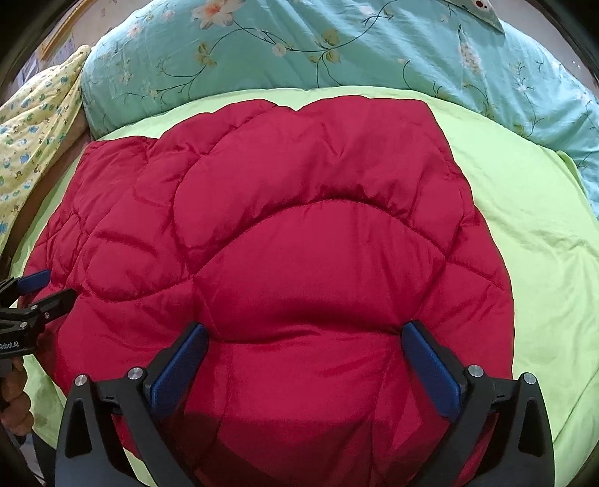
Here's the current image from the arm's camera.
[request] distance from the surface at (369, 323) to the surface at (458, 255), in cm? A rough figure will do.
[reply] 6
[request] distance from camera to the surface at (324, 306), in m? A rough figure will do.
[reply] 0.10
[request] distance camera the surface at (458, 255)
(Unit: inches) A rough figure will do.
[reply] 4
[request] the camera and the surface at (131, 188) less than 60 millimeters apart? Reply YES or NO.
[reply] NO
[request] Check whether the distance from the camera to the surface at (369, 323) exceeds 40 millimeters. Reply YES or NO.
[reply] YES
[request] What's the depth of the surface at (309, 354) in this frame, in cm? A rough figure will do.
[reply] 10
